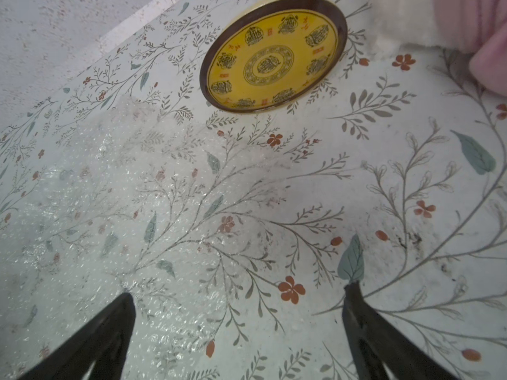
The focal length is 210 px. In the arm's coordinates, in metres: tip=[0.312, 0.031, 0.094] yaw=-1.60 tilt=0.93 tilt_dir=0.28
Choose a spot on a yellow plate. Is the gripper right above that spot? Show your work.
Yellow plate: at (277, 50)
Spot straight below the gripper: (281, 297)
Offset right in the image ≈ 0.015 m
Offset up in the image ≈ 0.230 m
Image right, in the arm's axes = (cos(yaw), sin(yaw)) = (cos(-1.60), sin(-1.60)) = (-0.029, -1.000)
Image up, in the arm's axes = (-sin(yaw), cos(yaw)) = (1.000, -0.029)
Move = offset right × image right + offset up × image up = 0.015 × (-0.029, -1.000) + 0.230 × (1.000, -0.029) = (0.230, -0.022) m
Goal = tip + move = (0.312, 0.031) + (0.230, -0.022) = (0.542, 0.009) m
Distance to move = √(0.230² + (-0.022)²) = 0.231 m
Lined up (within 0.02 m)? 0.231 ≥ 0.02, so no
